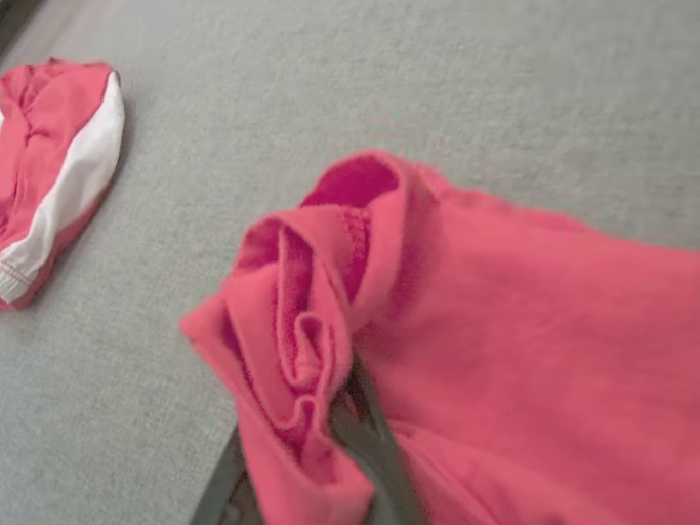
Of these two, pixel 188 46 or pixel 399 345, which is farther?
pixel 188 46

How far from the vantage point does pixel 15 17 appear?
1869 millimetres

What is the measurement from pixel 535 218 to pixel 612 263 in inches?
1.34

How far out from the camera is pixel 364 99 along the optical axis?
0.720 feet

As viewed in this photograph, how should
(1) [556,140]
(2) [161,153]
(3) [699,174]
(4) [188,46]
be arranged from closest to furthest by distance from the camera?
1. (3) [699,174]
2. (1) [556,140]
3. (2) [161,153]
4. (4) [188,46]

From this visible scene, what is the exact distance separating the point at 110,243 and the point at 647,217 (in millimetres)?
232

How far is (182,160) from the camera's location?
25.8cm

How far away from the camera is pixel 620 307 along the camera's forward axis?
4.51 inches

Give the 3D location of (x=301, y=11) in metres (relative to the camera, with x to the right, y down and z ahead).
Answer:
(-0.026, -0.136, 0.279)

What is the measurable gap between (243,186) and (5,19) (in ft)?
7.65

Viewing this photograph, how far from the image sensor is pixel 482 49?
203mm

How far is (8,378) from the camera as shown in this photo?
0.829 ft

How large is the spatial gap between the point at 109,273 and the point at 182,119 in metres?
0.10

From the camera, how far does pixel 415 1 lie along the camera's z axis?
23.8 cm

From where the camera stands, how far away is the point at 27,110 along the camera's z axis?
1.169 feet

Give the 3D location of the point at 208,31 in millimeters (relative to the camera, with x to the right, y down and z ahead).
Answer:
(-89, -147, 320)

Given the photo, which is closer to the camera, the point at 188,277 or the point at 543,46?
the point at 543,46

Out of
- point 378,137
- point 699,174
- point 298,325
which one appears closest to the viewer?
point 298,325

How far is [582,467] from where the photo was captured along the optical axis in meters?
0.11

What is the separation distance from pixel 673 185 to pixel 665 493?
86mm

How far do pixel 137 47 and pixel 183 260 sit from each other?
0.22 metres

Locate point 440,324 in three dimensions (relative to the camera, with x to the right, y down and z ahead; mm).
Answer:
(21, 15, 122)

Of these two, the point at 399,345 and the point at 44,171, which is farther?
the point at 44,171
